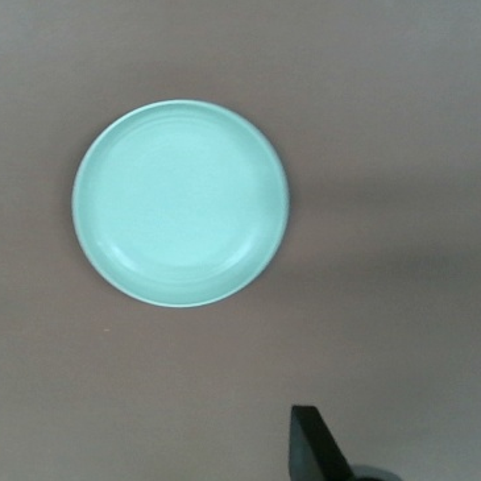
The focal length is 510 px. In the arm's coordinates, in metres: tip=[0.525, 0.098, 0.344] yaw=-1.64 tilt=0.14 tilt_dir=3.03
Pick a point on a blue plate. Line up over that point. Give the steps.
Blue plate: pixel (182, 197)
Where the gripper would land: (165, 203)
Error right in the picture ≈ 0.017 m
Error up in the picture ≈ 0.007 m
Picture right, in the arm's axes = (cos(yaw), sin(yaw)) = (cos(-1.64), sin(-1.64)) = (-0.069, -0.998)
Picture up, in the arm's axes = (-sin(yaw), cos(yaw)) = (0.998, -0.069)
Move = error right × picture right + error up × picture up = 0.017 × (-0.069, -0.998) + 0.007 × (0.998, -0.069) = (0.006, -0.017) m
Target = tip + move = (0.525, 0.098) + (0.006, -0.017) = (0.531, 0.081) m
Distance to move = √(0.006² + (-0.017)²) = 0.018 m
Lined up to begin with (within 0.02 m)? 0.018 < 0.02, so yes
